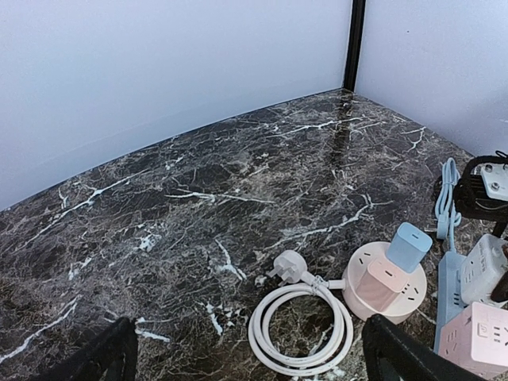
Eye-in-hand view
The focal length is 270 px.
Q: Horizontal alignment with the blue power strip requires moving which way, left or right?
A: Going by the photo, right.
Q: Distance the end effector must still advance to draw even with the blue power strip?
A: The blue power strip is 9.5 centimeters ahead.
